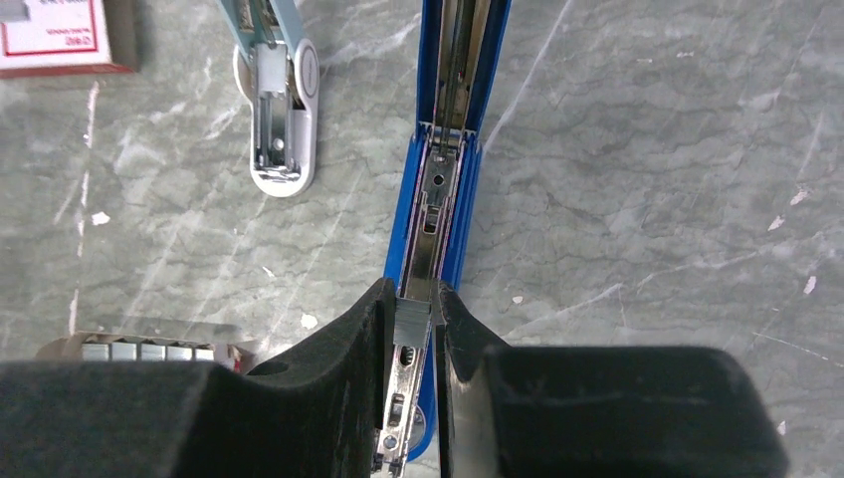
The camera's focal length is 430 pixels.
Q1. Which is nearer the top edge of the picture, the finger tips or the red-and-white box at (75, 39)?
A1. the red-and-white box at (75, 39)

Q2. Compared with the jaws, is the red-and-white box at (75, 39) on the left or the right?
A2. left

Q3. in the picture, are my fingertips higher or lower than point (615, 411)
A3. higher

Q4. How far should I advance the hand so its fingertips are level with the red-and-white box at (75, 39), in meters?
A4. around 0.100 m

